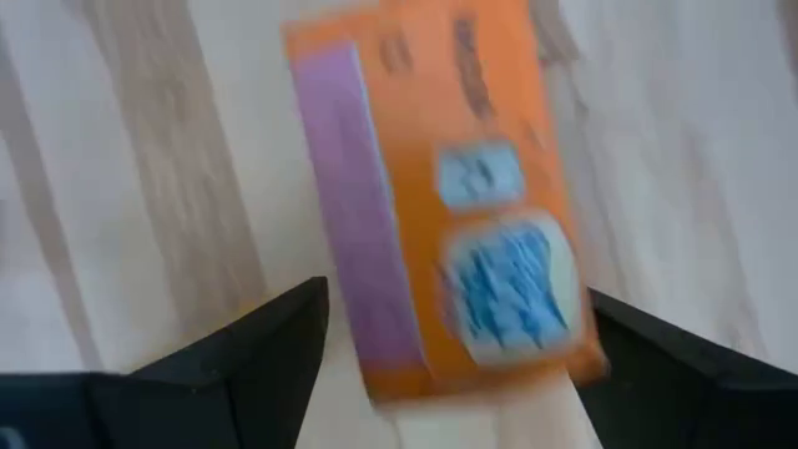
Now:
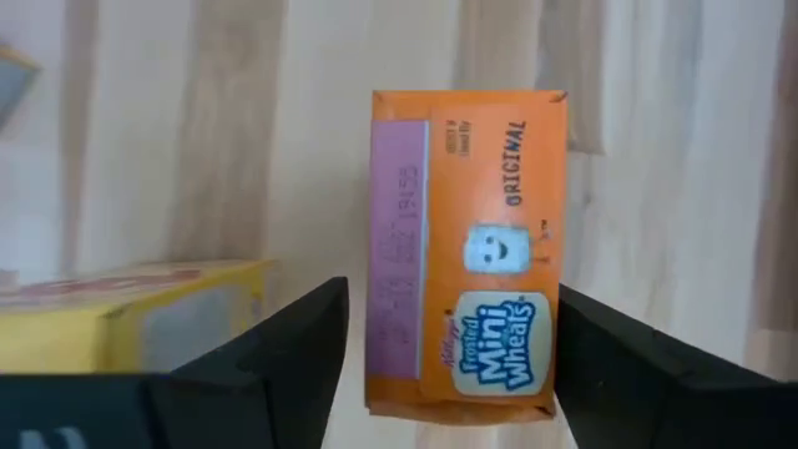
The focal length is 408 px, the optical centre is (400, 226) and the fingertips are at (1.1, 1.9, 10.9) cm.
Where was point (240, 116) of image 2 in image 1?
[197, 167]
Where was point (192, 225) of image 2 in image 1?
[194, 293]
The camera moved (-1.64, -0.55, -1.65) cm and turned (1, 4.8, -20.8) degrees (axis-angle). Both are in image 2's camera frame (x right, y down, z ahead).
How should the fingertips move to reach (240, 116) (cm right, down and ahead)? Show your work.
Match in image 1: (197, 167)
Lens distortion: small
With the camera's turn undone = (197, 167) rotated by (-1, -4.8, 20.8) degrees = (189, 95)
Shift in x = 189 - 240 = -51 px
Pixels from centre = 189 - 400 = -211 px
Depth = (focal length × move right - pixels from centre × move ahead) / shift = (408 × (-1.64) - (-211) × (-1.65)) / (-51) = (-669.12 - 348.15) / (-51) = -1017.27 / (-51) = 19.9 cm
Right of the camera = (x - centre x) × depth / focal length = (240 - 400) × 19.9 / 408 = -7.8 cm
Down from the camera = (y - centre y) × depth / focal length = (116 - 226) × 19.9 / 408 = -5.4 cm
From the fingertips = (right, down, depth) - fingertips = (-7.8, -5.4, 19.9) - (1.1, 1.9, 10.9) = (-8.9, -7.3, 9.0) cm
Is that point where the fingertips would close? no
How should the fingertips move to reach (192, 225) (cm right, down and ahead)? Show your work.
Match in image 1: (194, 293)
Lens distortion: small
With the camera's turn undone = (194, 293) rotated by (-1, -4.8, 20.8) degrees = (137, 216)
Shift in x = 137 - 192 = -55 px
Pixels from centre = 137 - 400 = -263 px
Depth = (focal length × move right - pixels from centre × move ahead) / shift = (408 × (-1.64) - (-263) × (-1.65)) / (-55) = (-669.12 - 433.95) / (-55) = -1103.07 / (-55) = 20.1 cm
Right of the camera = (x - centre x) × depth / focal length = (192 - 400) × 20.1 / 408 = -10.2 cm
Down from the camera = (y - centre y) × depth / focal length = (225 - 226) × 20.1 / 408 = 0.0 cm
From the fingertips = (right, down, depth) - fingertips = (-10.2, 0.0, 20.1) - (1.1, 1.9, 10.9) = (-11.3, -1.9, 9.2) cm
Is that point where the fingertips would close? no
